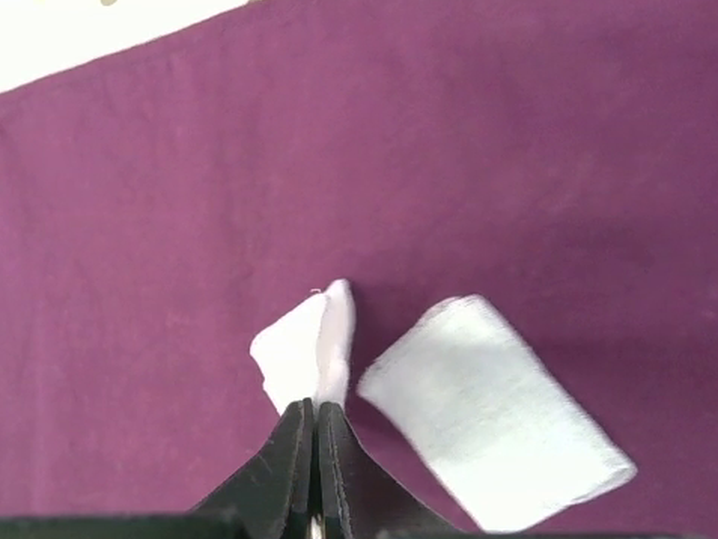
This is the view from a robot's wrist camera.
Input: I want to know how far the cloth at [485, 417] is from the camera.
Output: Roughly 17.4 cm
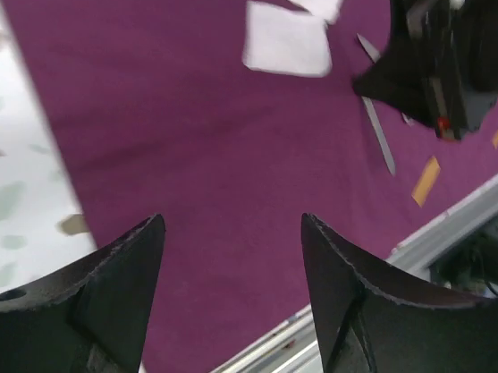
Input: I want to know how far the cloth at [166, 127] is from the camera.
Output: Roughly 23.5 cm
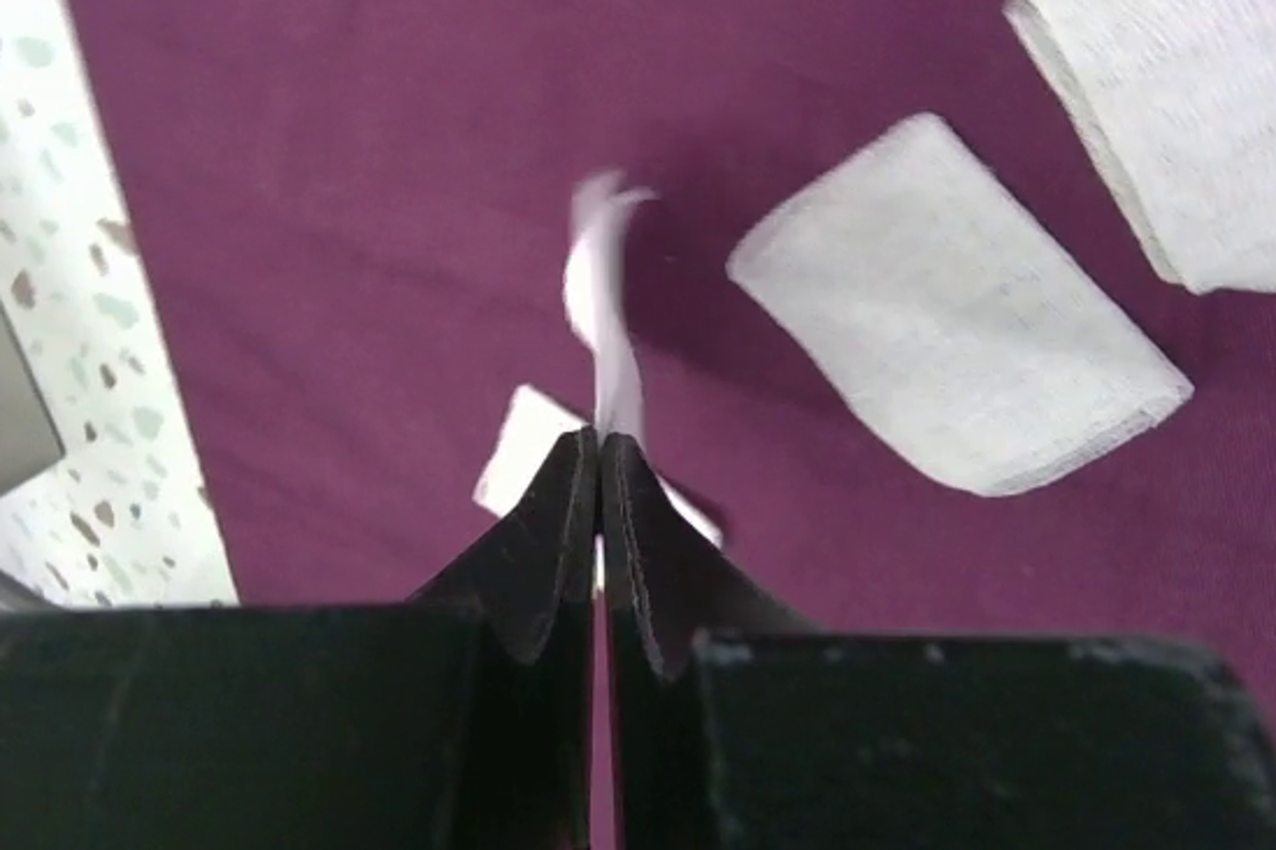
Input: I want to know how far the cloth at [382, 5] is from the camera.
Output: Roughly 20.0 cm
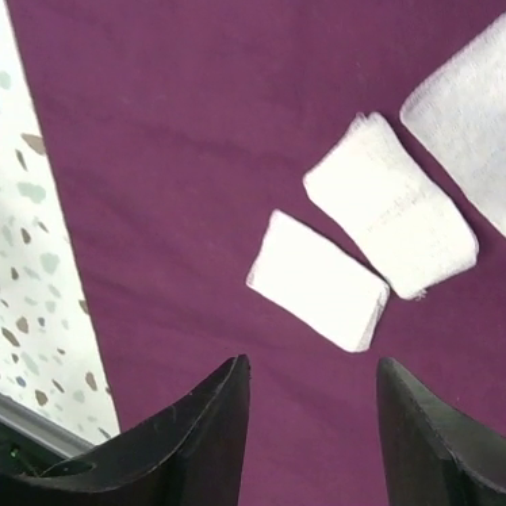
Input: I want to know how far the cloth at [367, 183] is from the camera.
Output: Roughly 21.1 cm
